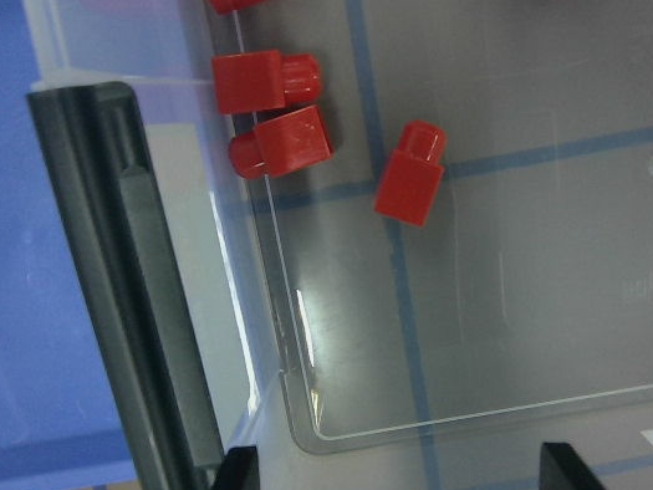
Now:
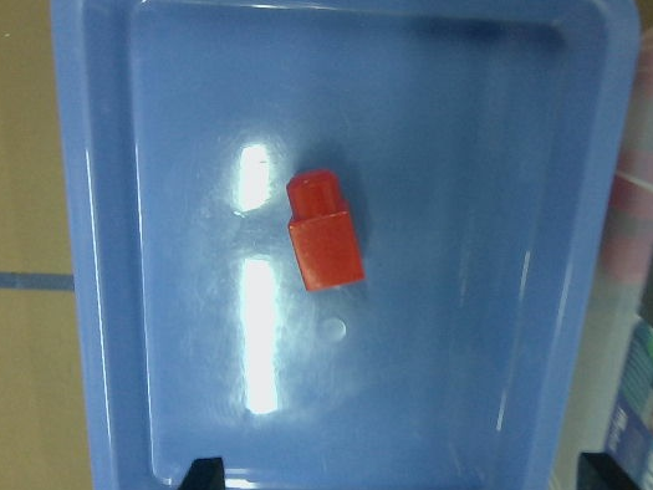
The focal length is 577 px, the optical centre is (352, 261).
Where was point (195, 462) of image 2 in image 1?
on the gripper
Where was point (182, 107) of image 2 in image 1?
out of view
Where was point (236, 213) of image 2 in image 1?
out of view
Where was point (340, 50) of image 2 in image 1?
out of view
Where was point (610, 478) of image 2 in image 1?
on the gripper
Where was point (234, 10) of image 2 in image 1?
out of view
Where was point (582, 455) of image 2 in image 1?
on the gripper
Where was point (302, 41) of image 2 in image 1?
out of view
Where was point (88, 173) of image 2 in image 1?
out of view
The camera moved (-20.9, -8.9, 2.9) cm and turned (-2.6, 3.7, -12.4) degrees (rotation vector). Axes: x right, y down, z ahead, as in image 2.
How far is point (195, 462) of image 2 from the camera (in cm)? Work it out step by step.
Match in image 1: it moves with the camera, so can't triangulate
Depth by eye ≈ 14.2 cm
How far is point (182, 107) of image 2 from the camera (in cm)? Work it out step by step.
Match in image 1: out of view, so can't triangulate
Depth by eye ≈ 29.1 cm
